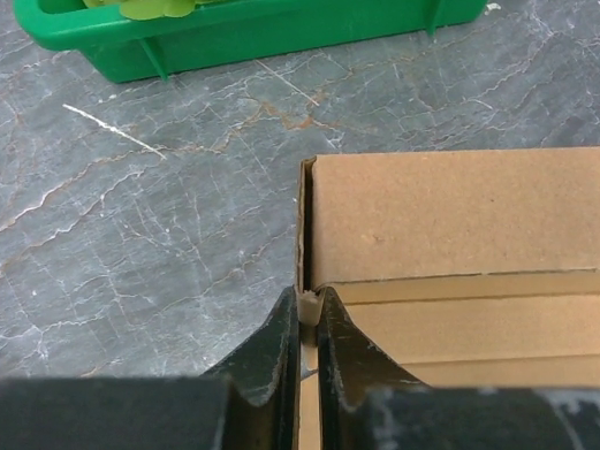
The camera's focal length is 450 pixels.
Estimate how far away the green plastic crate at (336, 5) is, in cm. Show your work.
Physical size ~ 22.3 cm
Edge pixels: (20, 24), (456, 24)
Apparent size = 456 - 20 = 436 px
Distance = focal length * physical size / apparent size = 450 * 22.3 / 436 = 23.0 cm
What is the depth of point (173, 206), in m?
0.240
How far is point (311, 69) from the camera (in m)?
0.258
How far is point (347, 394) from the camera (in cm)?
6.7
